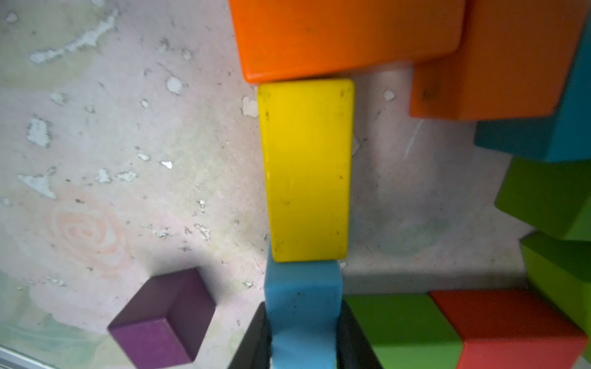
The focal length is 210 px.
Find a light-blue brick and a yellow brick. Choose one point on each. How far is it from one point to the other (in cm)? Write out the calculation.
Light-blue brick: at (302, 297), depth ≈ 7.6 cm
Yellow brick: at (307, 169), depth ≈ 6.6 cm
Difference across the image ≈ 4.3 cm
Depth difference = 7.6 - 6.6 = 1.0 cm
Total distance = sqrt(difference across the image^2 + depth difference^2) = sqrt(4.3^2 + 1.0^2) = 4.4 cm
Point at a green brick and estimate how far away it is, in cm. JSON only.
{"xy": [402, 328], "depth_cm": 10.3}
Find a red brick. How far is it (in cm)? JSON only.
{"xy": [508, 326], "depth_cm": 10.1}
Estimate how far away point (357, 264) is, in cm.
11.5
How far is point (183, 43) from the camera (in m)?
0.08
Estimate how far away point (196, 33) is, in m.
0.08
